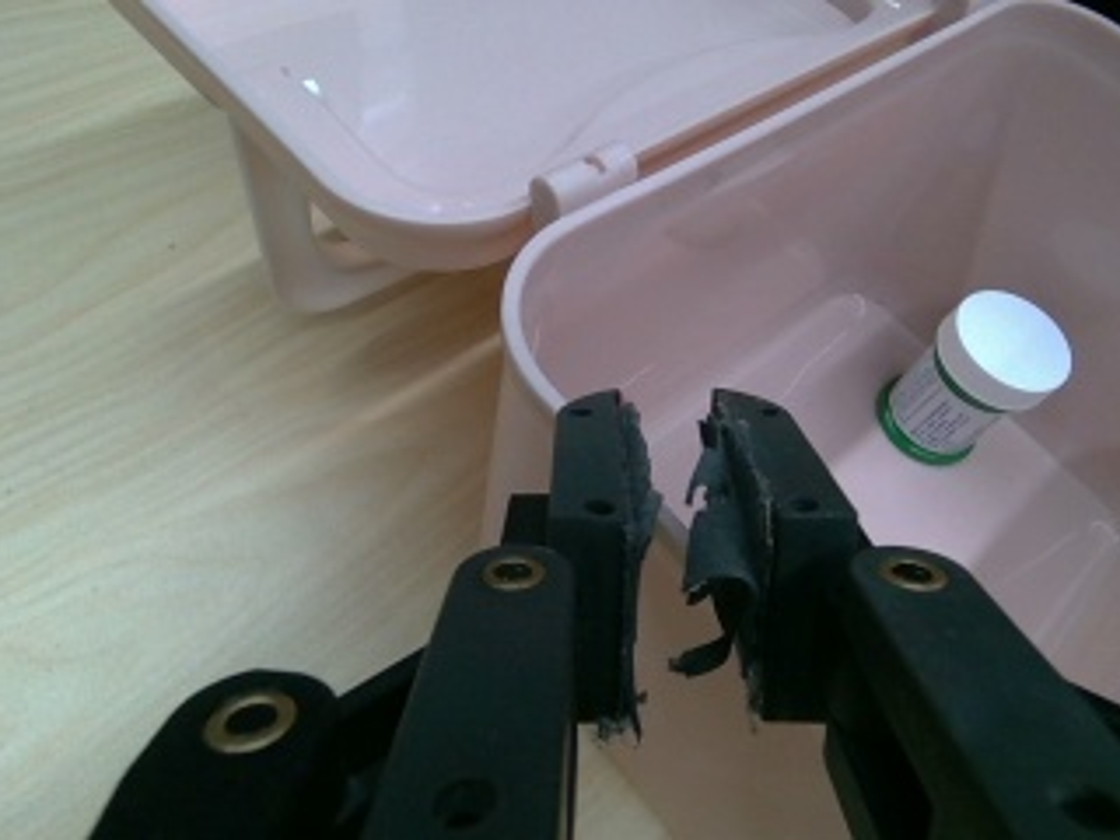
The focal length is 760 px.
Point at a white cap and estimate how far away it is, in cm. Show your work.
Position in the image: (1002, 341)
Edge pixels: (959, 307), (1046, 393)
Size in pixels = √((1046 − 959)² + (393 − 307)²) = 122 px
Actual size ≈ 3.8 cm
Depth = focal length × actual size ÷ size in pixels = 760 × 3.8 ÷ 122 = 23.7 cm
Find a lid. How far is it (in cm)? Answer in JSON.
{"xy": [425, 99], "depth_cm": 19.3}
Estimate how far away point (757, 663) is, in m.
0.082
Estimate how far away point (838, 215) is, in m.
0.235
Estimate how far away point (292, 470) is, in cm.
23.3
